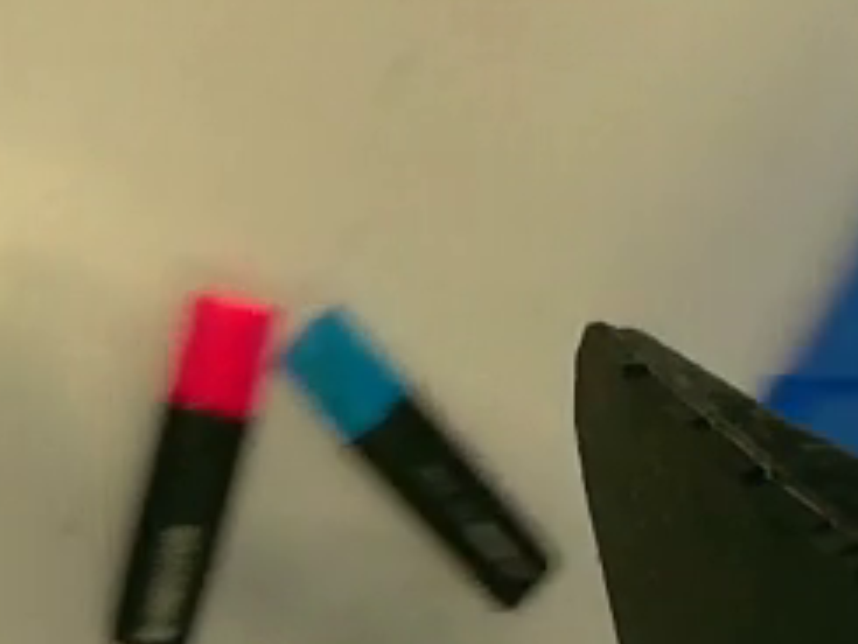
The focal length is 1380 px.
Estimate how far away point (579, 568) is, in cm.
41.7
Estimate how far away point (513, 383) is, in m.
0.42
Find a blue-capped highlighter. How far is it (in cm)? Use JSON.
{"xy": [334, 362], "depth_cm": 39.9}
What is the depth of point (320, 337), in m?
0.40
